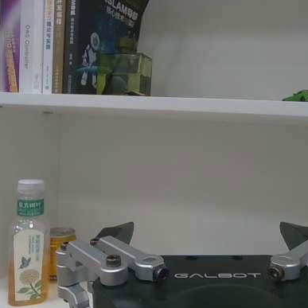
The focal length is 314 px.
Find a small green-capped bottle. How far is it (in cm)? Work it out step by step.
Position in the image: (29, 241)
Edges: (27, 305), (32, 179)
Size in the image = sqrt((32 - 27)^2 + (305 - 179)^2) = 126 px
Actual size: about 20.5 cm
Depth = focal length * actual size / size in the image = 314 * 20.5 / 126 = 51.1 cm
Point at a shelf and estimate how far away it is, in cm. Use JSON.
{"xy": [198, 108], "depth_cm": 41.7}
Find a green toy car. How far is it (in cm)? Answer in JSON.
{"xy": [305, 96], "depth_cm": 42.6}
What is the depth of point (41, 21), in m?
0.522
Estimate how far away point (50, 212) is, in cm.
72.0
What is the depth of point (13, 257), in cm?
49.8
